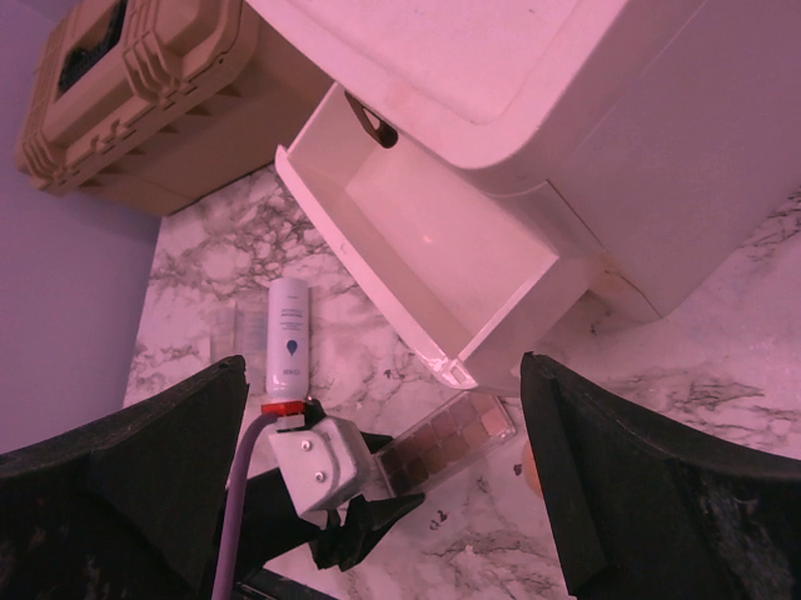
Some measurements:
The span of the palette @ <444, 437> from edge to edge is 52 mm.
